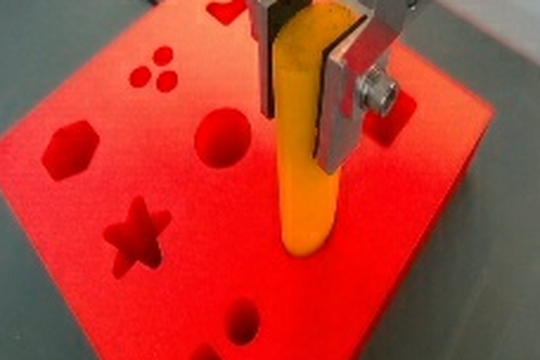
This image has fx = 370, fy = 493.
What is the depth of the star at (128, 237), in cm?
19.9
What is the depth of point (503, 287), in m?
0.231
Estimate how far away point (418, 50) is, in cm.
32.0
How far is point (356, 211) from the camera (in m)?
0.201
